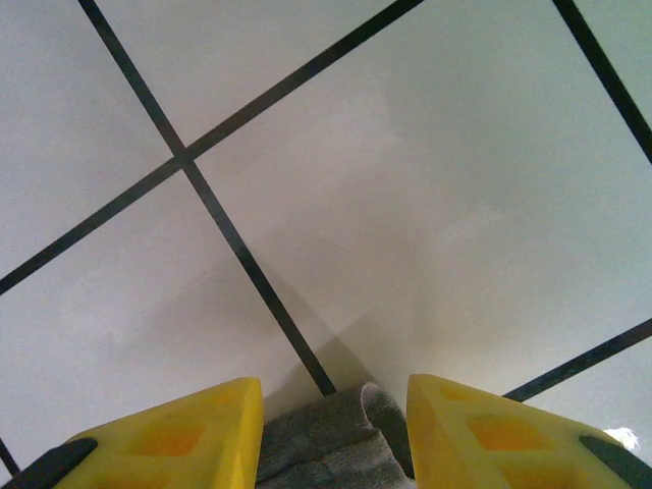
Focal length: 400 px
[INFO] more distant: the spot at 372,167 or the spot at 438,387: spot at 372,167
[INFO] spatial distance the spot at 350,256 to the spot at 438,387 (cm): 4.0
[INFO] sensor-to-spot at 576,36 distance (cm): 9.6
[INFO] the spot at 453,185 z-depth (cm): 10.3
[INFO] real distance the spot at 372,167 to the spot at 521,379 (cm): 6.8
[INFO] the spot at 521,379 depth (cm): 10.5
[INFO] depth at the spot at 350,256 (cm): 10.7
[INFO] the spot at 120,394 distance to camera (cm): 11.9
